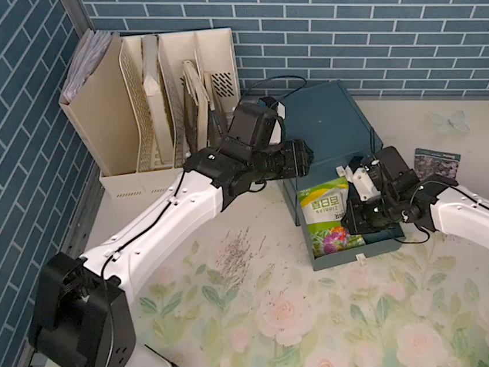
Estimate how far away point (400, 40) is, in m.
1.122
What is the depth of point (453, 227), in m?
0.600
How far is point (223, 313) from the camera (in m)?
0.856
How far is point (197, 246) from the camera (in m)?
0.948
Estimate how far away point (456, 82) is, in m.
1.238
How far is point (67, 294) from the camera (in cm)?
45.0
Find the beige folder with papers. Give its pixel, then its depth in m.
(97, 90), 0.847 m
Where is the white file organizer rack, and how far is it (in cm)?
(190, 91), 95.9 cm
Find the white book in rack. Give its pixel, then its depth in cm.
(153, 83), 88.9 cm
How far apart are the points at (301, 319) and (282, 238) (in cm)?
18.2
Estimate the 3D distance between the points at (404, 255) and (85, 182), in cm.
82.0
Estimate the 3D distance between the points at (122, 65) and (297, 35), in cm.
43.0
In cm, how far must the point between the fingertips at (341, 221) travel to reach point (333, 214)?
2.4
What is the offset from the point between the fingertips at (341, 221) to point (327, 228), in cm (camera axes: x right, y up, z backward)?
-3.0, -1.1, 0.9
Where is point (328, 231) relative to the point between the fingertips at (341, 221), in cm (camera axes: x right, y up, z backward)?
-2.8, -1.8, 0.6
